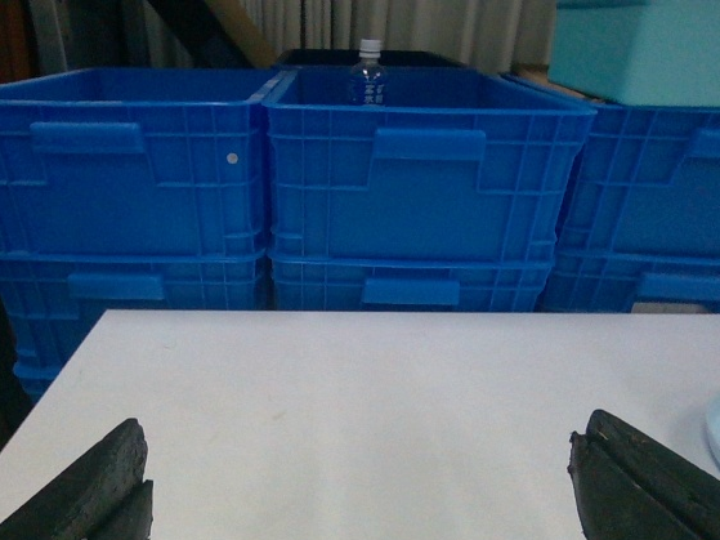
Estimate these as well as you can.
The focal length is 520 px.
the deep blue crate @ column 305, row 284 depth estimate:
0.580 meters
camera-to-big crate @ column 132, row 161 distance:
0.501 meters
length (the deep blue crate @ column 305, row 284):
0.300 meters
